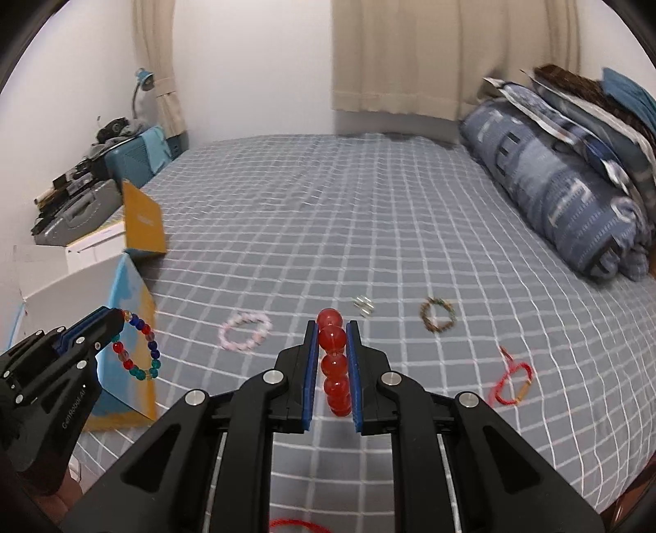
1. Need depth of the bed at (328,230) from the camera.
54.8 cm
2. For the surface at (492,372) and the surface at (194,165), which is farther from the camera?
the surface at (194,165)
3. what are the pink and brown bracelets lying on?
they're lying on a bed with a grey checked cover.
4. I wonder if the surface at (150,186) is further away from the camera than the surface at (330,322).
yes
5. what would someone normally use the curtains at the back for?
they're used to cover a window and block out light.
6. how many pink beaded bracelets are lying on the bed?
there is one pink beaded bracelet on the bed.
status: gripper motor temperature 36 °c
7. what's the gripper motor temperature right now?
36 °c
